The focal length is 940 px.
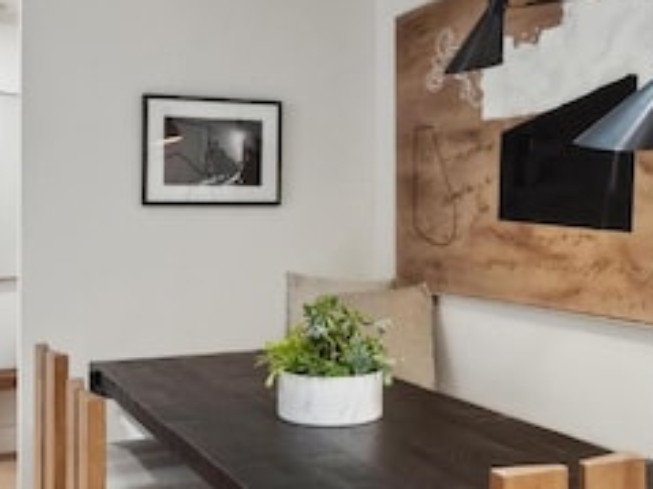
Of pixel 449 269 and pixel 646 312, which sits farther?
pixel 449 269

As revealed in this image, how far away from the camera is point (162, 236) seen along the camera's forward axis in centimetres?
387

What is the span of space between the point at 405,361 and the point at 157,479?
4.11ft

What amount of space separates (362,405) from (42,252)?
2006 mm

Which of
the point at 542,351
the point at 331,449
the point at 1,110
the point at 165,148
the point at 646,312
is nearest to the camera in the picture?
the point at 331,449

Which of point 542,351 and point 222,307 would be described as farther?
point 222,307

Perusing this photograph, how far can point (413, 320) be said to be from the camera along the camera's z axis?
3639mm

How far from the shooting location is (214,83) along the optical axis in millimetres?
3961

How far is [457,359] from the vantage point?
3.60 m

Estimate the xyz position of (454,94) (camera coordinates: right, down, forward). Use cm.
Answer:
(48, -55, 360)

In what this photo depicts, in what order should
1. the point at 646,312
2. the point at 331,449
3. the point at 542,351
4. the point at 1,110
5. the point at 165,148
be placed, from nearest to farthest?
the point at 331,449 → the point at 646,312 → the point at 542,351 → the point at 165,148 → the point at 1,110

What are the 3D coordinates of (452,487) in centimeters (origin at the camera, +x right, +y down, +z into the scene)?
(22, 43, 160)

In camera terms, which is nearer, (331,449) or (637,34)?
(331,449)

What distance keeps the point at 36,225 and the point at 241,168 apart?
861mm

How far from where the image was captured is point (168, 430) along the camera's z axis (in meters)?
2.05

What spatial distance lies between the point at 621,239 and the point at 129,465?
1.58 metres

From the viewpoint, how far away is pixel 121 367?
2839mm

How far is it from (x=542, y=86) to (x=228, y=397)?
4.94 ft

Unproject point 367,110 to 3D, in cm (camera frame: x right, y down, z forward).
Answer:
(18, -58, 423)

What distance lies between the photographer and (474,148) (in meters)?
3.48

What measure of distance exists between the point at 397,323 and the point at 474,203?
55 cm

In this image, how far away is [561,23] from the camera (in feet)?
9.94

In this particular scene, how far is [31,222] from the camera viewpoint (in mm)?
3665
